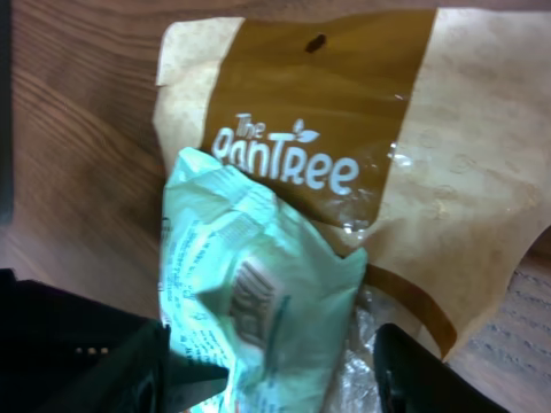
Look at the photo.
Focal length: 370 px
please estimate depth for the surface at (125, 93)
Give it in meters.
0.208
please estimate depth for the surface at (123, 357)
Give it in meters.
0.073
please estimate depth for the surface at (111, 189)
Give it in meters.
0.234
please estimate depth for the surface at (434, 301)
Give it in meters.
0.097
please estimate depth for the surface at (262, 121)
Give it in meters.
0.123
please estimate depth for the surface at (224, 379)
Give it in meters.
0.121
